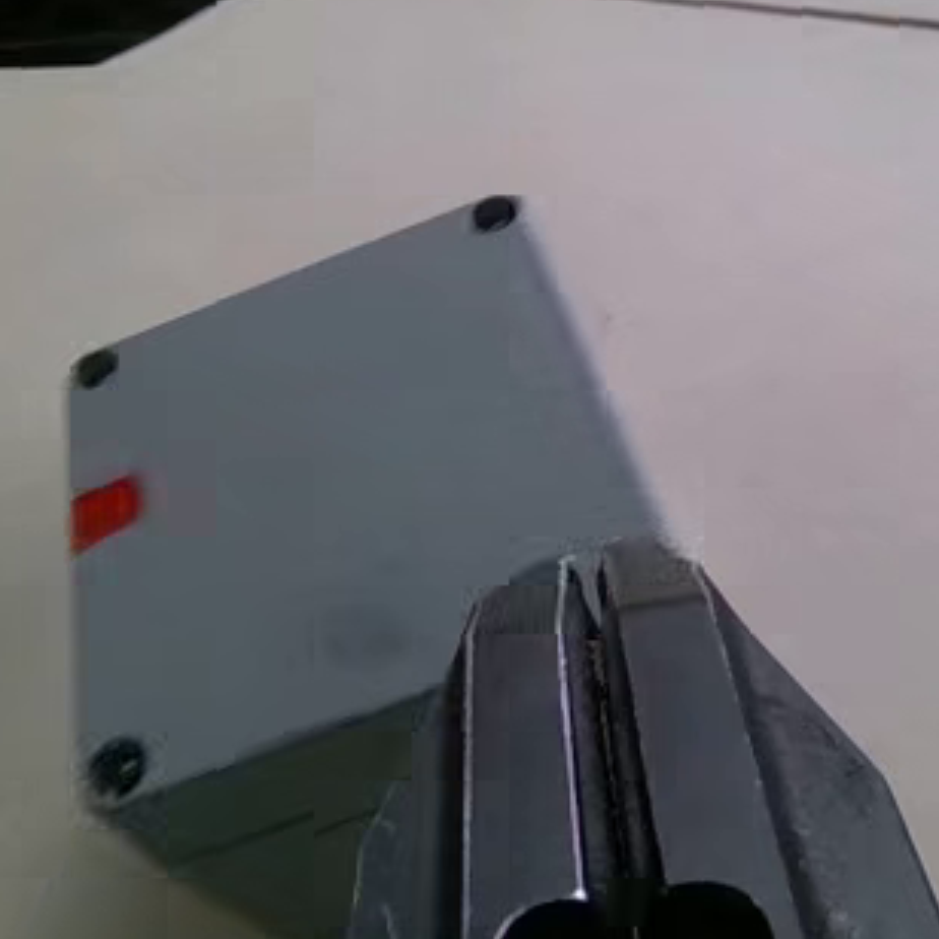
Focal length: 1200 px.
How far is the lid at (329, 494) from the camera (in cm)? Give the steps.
True size ≈ 6.5 cm
Opposite edges: (75, 595), (599, 389)
Apparent size = sqrt((599 - 75)^2 + (595 - 389)^2) = 563 px
Distance from the camera = focal length * true size / apparent size = 1200 * 6.5 / 563 = 13.9 cm
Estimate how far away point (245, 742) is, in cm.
12.0
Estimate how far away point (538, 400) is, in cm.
13.5
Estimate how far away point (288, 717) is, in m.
0.117
